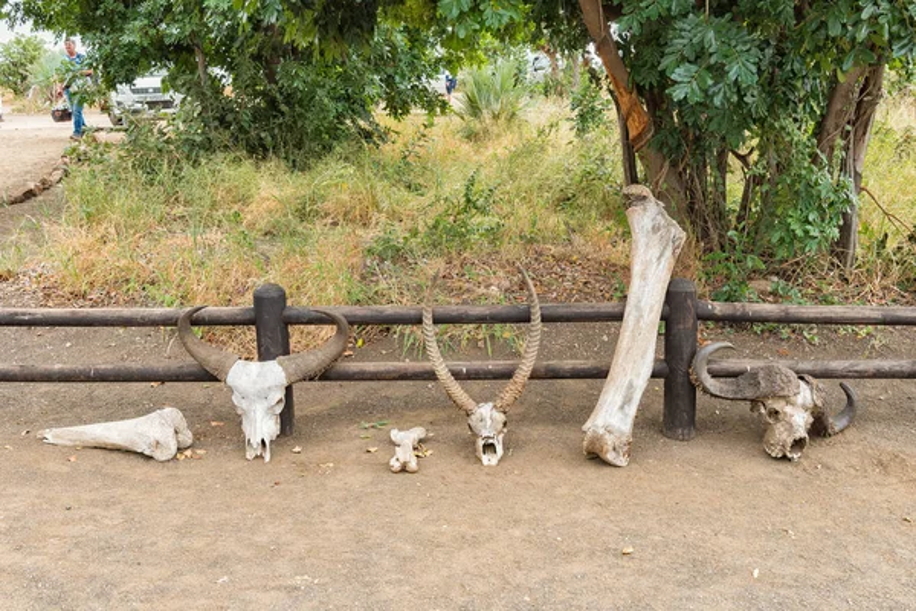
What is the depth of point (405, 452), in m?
4.797
